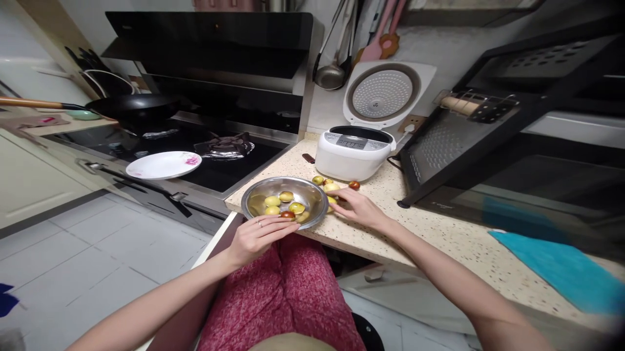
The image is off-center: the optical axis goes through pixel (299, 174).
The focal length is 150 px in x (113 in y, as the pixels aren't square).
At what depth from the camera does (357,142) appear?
0.414 m

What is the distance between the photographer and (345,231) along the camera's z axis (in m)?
0.360

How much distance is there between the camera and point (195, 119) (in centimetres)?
105.2

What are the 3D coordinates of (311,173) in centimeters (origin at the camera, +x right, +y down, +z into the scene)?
(4.5, -0.7, 55.7)

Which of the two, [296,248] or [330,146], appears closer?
[330,146]

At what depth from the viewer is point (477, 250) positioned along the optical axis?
0.357 meters

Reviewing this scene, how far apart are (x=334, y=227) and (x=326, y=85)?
0.622 metres

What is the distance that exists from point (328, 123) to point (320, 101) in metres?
0.134

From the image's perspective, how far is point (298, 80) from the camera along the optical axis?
552 mm

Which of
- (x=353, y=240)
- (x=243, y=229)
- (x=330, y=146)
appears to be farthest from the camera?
(x=330, y=146)

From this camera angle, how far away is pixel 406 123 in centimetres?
60.8

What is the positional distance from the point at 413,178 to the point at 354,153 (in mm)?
248

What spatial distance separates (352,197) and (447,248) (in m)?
0.277

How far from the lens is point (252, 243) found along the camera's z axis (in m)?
0.246

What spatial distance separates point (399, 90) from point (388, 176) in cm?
37.5

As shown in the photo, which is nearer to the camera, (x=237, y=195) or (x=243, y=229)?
(x=243, y=229)

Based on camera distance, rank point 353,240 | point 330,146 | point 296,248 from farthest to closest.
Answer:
point 296,248 → point 330,146 → point 353,240

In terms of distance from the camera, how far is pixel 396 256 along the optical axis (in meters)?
0.321

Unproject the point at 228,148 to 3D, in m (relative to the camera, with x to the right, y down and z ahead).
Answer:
(-0.283, -0.138, 0.617)

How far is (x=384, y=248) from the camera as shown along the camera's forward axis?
33.3cm

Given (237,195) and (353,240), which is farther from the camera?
(237,195)

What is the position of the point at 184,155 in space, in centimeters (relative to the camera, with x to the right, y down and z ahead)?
(-41.4, -8.9, 55.3)

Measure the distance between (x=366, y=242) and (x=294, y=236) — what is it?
274 mm
